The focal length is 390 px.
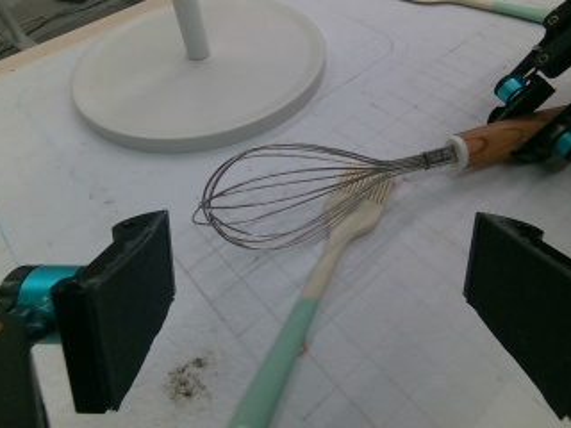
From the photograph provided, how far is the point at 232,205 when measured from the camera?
0.235m

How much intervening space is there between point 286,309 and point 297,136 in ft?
0.414

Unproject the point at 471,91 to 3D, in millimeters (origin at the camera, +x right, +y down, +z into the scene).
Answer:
(138, -90, 286)

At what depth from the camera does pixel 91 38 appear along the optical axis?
1.223ft

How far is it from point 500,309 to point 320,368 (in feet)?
0.342

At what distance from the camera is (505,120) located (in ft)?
0.768

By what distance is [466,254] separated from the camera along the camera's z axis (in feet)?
0.676

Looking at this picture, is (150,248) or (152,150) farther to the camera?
(152,150)

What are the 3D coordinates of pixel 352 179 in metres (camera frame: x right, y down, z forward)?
(0.041, -0.021, 0.236)

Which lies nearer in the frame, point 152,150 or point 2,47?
point 152,150

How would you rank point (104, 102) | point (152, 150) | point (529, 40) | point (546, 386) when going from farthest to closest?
point (529, 40) > point (104, 102) > point (152, 150) > point (546, 386)

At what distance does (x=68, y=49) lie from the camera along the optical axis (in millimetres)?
360

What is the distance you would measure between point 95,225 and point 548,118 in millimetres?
280

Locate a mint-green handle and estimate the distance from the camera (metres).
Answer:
(309,304), 0.191 metres

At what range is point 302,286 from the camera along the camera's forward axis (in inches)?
7.90

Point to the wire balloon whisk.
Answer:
[297,189]

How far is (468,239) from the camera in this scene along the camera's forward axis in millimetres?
212

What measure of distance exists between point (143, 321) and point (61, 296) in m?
0.024

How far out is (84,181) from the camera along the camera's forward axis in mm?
255
